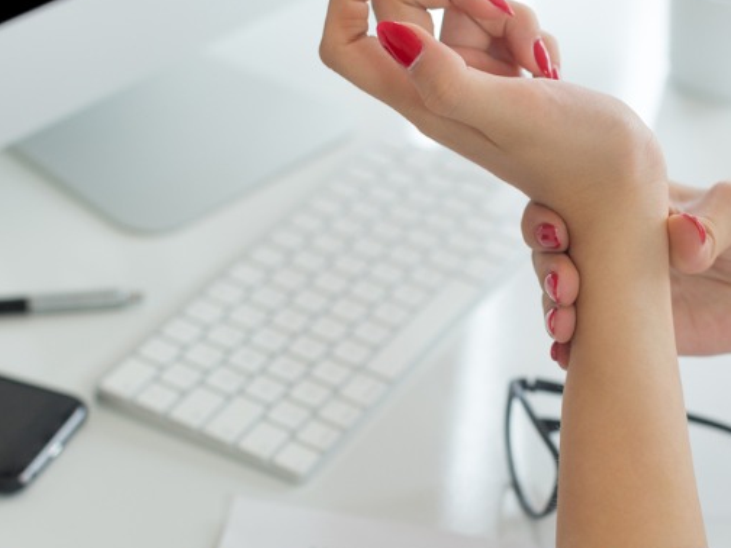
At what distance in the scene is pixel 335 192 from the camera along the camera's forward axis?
0.91m

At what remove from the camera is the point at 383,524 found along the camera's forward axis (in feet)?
2.33

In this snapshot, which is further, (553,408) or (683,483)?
(553,408)

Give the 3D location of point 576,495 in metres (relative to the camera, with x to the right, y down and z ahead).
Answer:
(0.10, 0.10, 0.62)

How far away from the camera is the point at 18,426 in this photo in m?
0.75

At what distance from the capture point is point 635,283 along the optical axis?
2.18ft

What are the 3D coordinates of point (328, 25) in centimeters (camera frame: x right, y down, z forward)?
(-2, -12, 66)

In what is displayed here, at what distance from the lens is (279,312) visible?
2.69ft

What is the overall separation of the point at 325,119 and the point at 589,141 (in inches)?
14.5

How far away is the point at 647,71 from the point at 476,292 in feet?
1.03

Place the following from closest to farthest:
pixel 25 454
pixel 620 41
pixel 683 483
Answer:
pixel 683 483, pixel 25 454, pixel 620 41

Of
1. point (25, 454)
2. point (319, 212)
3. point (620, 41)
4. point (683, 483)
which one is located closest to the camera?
point (683, 483)

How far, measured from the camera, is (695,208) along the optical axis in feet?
2.34

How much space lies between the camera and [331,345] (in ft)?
2.63

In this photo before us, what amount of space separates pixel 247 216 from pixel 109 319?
0.13 metres

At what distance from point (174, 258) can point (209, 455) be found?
17 cm

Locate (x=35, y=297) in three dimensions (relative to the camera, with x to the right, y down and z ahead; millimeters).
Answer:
(-199, 15, 831)

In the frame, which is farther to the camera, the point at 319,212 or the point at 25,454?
the point at 319,212

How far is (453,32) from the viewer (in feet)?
2.40

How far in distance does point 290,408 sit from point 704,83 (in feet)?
1.50

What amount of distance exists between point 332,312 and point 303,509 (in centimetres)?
15

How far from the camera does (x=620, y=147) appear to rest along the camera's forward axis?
657 millimetres

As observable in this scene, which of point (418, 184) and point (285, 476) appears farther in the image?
point (418, 184)
